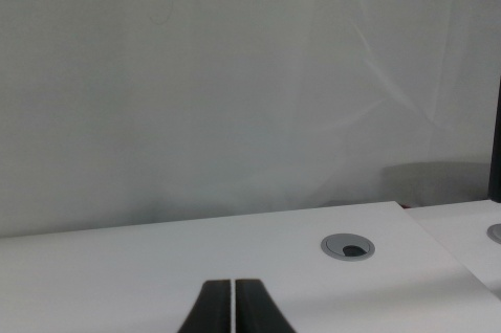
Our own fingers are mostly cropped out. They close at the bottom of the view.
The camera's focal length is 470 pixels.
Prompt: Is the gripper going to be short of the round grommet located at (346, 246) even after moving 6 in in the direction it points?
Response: yep

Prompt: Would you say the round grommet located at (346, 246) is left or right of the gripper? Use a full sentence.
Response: In the photo, the round grommet located at (346, 246) is found to the right of the gripper.

